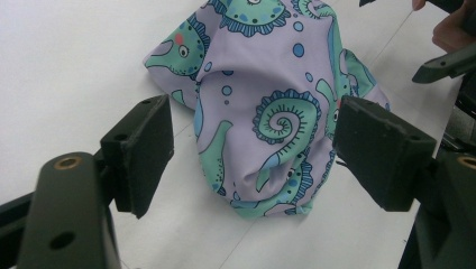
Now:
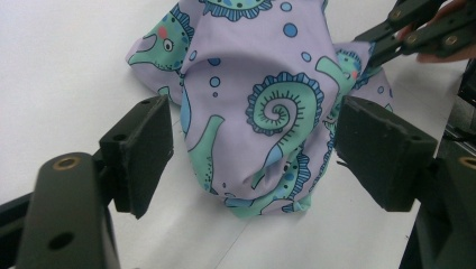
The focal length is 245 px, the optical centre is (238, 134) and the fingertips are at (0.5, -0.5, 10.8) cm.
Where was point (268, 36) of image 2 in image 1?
[279, 54]
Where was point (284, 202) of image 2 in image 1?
[287, 206]
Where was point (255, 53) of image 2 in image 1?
[265, 69]
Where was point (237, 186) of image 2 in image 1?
[242, 187]
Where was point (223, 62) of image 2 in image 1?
[236, 73]
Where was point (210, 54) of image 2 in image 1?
[224, 66]
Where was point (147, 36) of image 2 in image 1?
[164, 41]
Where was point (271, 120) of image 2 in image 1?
[274, 130]
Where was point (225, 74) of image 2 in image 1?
[236, 84]
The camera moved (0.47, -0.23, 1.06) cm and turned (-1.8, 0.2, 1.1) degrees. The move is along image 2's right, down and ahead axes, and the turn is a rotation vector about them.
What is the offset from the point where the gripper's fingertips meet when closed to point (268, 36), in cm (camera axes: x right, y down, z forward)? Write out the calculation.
In image 1: (279, 54)
Lens distortion: small
Corrected for the turn = (279, 54) rotated by (1.8, -0.2, -1.1) degrees = (277, 45)
Parallax in x = 277 − 268 = 9 px, too small to triangulate
Depth by eye ≈ 12.6 cm
Right of the camera = (x − centre x) × depth / focal length = (268 − 238) × 12.6 / 245 = 1.5 cm
Down from the camera = (y − centre y) × depth / focal length = (36 − 134) × 12.6 / 245 = -5.0 cm
Offset = (right, down, depth) − fingertips = (1.5, -5.0, 12.6) − (0.5, -0.5, 10.8) = (1.0, -4.5, 1.8) cm
Would the fingertips close on that exact spot? no
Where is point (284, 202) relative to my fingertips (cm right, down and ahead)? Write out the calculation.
In image 1: (287, 206)
Lens distortion: small
Corrected for the turn = (287, 206) rotated by (1.8, -0.2, -1.1) degrees = (287, 197)
Parallax in y = 197 − 202 = -5 px, too small to triangulate
Depth by eye ≈ 16.2 cm
Right of the camera = (x − centre x) × depth / focal length = (284 − 238) × 16.2 / 245 = 3.0 cm
Down from the camera = (y − centre y) × depth / focal length = (202 − 134) × 16.2 / 245 = 4.5 cm
Offset = (right, down, depth) − fingertips = (3.0, 4.5, 16.2) − (0.5, -0.5, 10.8) = (2.5, 5.0, 5.4) cm
Would the fingertips close on that exact spot? no
